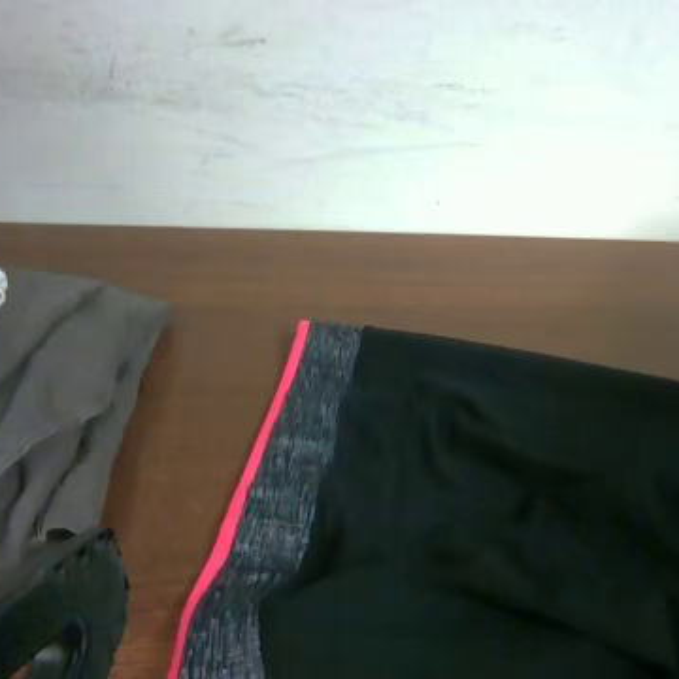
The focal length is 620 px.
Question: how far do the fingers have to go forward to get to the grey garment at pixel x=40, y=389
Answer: Close to 19 cm.

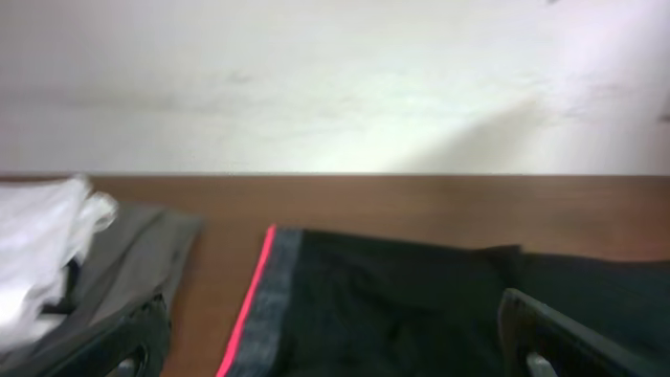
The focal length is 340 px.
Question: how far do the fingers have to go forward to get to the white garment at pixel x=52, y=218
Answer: Close to 19 cm.

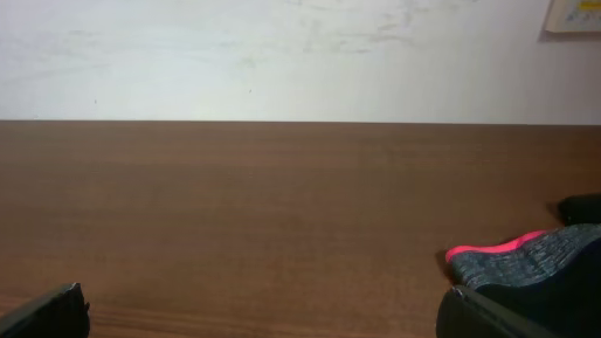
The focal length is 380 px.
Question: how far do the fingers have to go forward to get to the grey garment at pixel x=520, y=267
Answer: Close to 18 cm.

